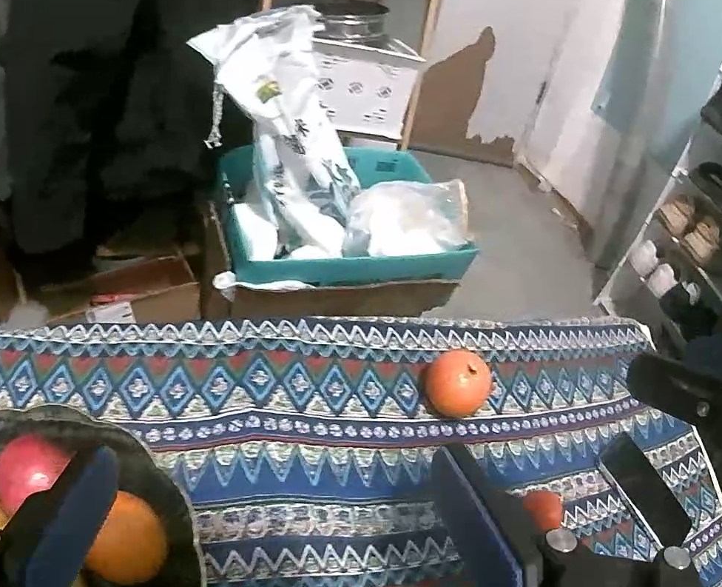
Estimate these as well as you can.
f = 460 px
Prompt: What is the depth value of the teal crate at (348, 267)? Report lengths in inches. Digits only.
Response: 22.5

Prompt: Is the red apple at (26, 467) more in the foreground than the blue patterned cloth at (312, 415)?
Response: yes

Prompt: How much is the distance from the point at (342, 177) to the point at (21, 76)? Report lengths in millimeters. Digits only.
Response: 467

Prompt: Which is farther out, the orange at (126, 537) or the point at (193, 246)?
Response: point at (193, 246)

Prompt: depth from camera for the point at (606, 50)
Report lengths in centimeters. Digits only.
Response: 142.2

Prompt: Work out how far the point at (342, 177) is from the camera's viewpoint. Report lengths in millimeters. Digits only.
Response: 676

